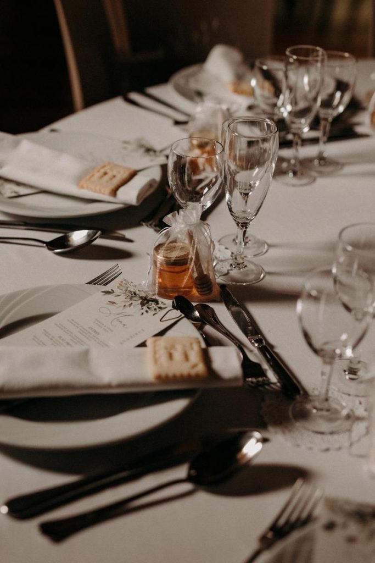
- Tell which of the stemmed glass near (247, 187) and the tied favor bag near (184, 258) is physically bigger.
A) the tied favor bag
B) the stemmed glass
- B) the stemmed glass
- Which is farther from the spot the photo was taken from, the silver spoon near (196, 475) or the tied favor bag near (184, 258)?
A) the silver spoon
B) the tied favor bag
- B) the tied favor bag
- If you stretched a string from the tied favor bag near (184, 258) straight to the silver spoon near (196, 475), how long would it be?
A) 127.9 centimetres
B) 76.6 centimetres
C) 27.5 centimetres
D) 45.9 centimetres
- C) 27.5 centimetres
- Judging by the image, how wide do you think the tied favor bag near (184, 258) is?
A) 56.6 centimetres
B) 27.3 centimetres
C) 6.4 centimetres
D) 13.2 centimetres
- C) 6.4 centimetres
